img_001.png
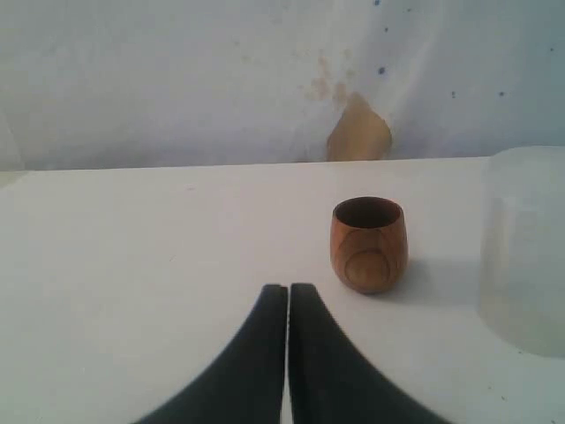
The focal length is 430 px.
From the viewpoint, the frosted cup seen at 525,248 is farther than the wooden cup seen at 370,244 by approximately 7.0 cm.
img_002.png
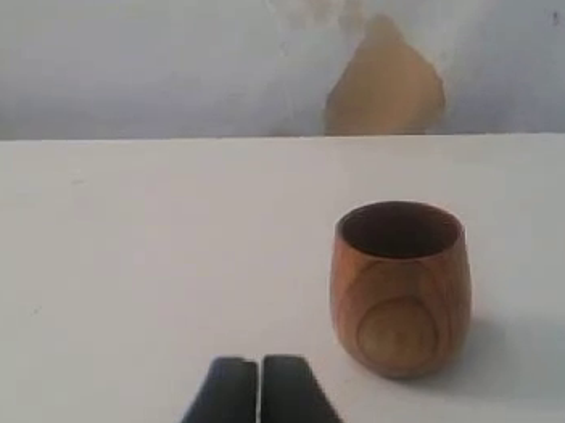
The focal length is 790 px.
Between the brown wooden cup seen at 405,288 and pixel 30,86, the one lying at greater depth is pixel 30,86.
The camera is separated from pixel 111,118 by 83.3 cm.
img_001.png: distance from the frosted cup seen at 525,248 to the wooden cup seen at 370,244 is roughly 19.0 cm
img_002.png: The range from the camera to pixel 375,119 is 81.3 cm.
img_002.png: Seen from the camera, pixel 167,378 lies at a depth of 44.4 cm.
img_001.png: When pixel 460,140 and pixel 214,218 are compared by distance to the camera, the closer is pixel 214,218.
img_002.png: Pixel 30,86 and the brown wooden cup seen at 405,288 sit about 55.9 cm from each other.
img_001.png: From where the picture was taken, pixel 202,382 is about 7.1 cm away.
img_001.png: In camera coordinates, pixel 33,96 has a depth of 79.9 cm.
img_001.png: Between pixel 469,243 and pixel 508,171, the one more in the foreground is pixel 469,243.
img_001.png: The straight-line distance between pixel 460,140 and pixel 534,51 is 16.7 cm.
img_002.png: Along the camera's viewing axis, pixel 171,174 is 69.6 cm out.
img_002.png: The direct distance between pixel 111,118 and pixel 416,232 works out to 47.4 cm.
